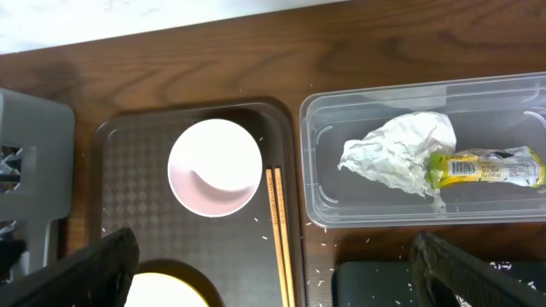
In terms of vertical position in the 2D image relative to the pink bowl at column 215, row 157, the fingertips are further down.
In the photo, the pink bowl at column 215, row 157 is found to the left of the gripper.
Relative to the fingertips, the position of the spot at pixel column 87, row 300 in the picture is lower.
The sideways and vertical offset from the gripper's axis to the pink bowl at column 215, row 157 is 7.7 cm left and 9.2 cm down.
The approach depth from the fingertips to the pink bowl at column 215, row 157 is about 26.8 cm.
